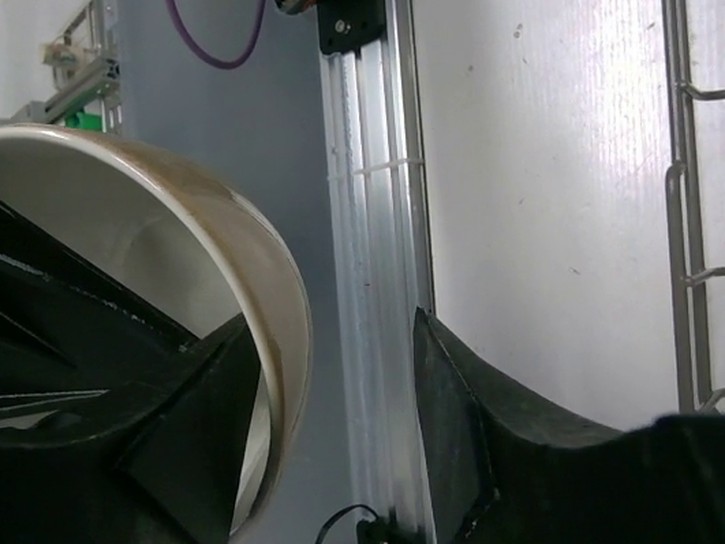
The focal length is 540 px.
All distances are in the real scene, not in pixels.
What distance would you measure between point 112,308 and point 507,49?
328 mm

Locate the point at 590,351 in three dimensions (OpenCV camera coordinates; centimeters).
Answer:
(14.4, 5.0, 34.1)

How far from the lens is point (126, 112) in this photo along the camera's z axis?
2.498 ft

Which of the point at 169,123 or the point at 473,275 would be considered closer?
the point at 473,275

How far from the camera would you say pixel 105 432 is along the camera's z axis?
67mm

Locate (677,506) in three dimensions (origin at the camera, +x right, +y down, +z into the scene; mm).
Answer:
(18, 14, 32)

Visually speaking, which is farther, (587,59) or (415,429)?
(415,429)

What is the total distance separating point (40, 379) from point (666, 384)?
315 mm

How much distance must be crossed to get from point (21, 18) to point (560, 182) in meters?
2.329

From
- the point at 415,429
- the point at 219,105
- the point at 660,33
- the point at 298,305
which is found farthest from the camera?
the point at 219,105

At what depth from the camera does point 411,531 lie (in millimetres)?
448

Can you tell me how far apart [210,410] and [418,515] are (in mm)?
391

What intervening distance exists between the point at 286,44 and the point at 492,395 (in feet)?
1.646

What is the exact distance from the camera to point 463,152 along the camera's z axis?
0.394 metres

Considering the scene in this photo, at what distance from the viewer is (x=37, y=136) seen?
0.357 feet

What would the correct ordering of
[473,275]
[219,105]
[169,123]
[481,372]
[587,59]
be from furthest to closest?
1. [169,123]
2. [219,105]
3. [473,275]
4. [587,59]
5. [481,372]

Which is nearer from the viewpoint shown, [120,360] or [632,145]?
[120,360]

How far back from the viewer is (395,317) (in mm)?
446

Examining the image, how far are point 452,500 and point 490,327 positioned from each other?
31.3 cm

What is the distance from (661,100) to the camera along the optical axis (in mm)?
304

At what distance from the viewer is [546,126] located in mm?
351

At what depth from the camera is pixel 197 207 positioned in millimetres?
107

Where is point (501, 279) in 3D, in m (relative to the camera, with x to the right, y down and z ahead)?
(0.098, 0.005, 0.380)
